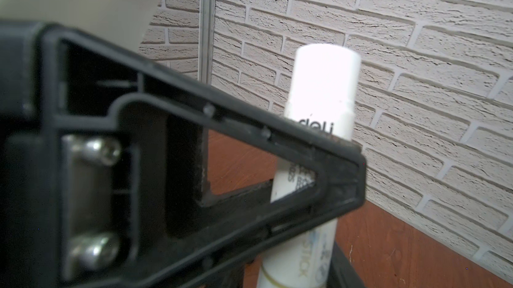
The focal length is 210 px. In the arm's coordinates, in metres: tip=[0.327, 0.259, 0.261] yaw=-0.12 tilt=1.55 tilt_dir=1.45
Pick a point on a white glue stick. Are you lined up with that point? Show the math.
White glue stick: at (321, 100)
Where the gripper would land if lowered straight down: (280, 250)
Gap right in the picture ≈ 0.001 m
Gap up in the picture ≈ 0.002 m
Picture right, in the arm's axes = (cos(yaw), sin(yaw)) = (cos(-0.12), sin(-0.12)) = (0.993, -0.120)
Picture up, in the arm's axes = (-sin(yaw), cos(yaw)) = (0.120, 0.993)
Move = gap right × picture right + gap up × picture up = 0.001 × (0.993, -0.120) + 0.002 × (0.120, 0.993) = (0.001, 0.002) m
New position = tip + move = (0.327, 0.259) + (0.001, 0.002) = (0.328, 0.261) m
Distance to move = √(0.001² + 0.002²) = 0.002 m
Lined up (within 0.02 m)? 0.002 < 0.02, so yes
